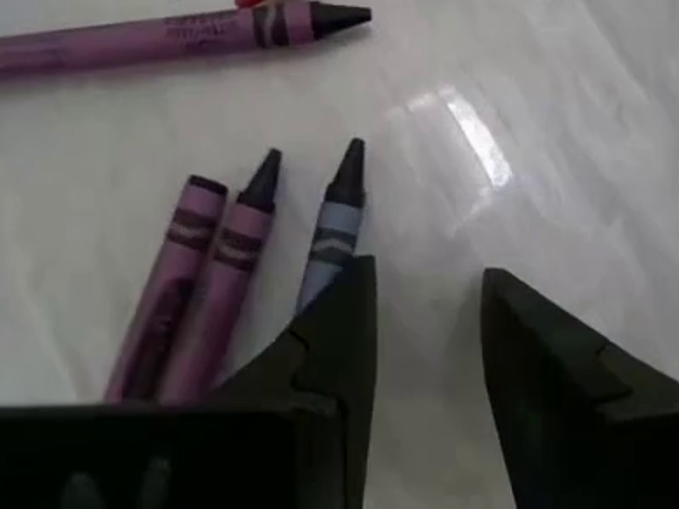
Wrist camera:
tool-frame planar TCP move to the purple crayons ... 4.2 cm to the left, 0.6 cm up
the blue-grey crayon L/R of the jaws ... Left
